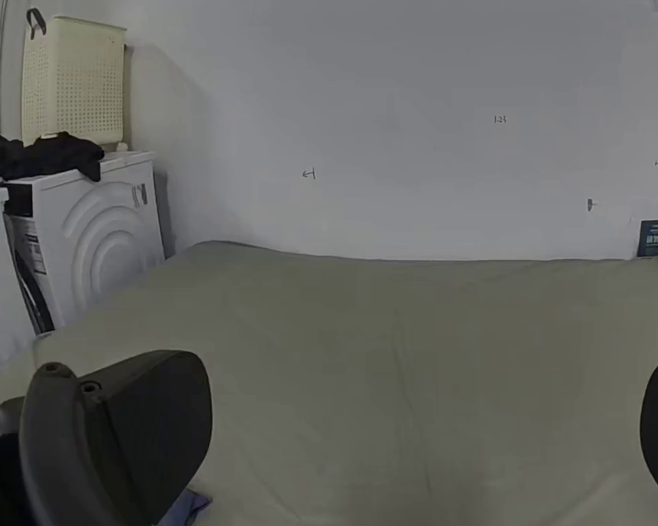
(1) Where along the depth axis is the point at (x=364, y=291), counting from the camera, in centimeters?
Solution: 104.0
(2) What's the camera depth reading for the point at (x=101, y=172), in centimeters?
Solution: 108.9
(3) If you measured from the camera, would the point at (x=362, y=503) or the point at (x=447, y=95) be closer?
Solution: point at (x=362, y=503)
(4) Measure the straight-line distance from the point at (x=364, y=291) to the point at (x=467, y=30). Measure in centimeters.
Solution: 85.7
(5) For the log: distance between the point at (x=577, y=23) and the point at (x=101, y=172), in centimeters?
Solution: 159.5
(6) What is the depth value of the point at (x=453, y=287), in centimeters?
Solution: 101.7
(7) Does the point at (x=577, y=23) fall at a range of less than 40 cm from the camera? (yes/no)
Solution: No.
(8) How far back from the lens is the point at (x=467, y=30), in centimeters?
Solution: 98.4
